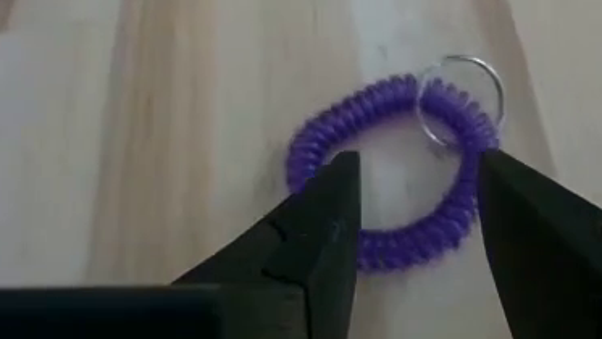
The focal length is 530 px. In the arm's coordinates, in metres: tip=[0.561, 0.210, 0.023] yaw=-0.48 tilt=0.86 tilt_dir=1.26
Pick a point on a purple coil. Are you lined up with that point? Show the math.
Purple coil: pixel (380, 171)
Spot straight below the gripper: (440, 211)
Offset right in the image ≈ -0.015 m
Offset up in the image ≈ 0.012 m
Image right, in the arm's axes = (cos(yaw), sin(yaw)) = (cos(-0.48), sin(-0.48)) = (0.887, -0.462)
Image up, in the arm's axes = (-sin(yaw), cos(yaw)) = (0.462, 0.887)
Move = offset right · image right + offset up · image up = -0.015 · (0.887, -0.462) + 0.012 · (0.462, 0.887) = (-0.008, 0.018) m
Target = tip + move = (0.561, 0.210) + (-0.008, 0.018) = (0.553, 0.228) m
Length of the move = √((-0.008)² + 0.018²) = 0.01970 m
Lined up (within 0.02 m)? 0.01970 < 0.02, so yes
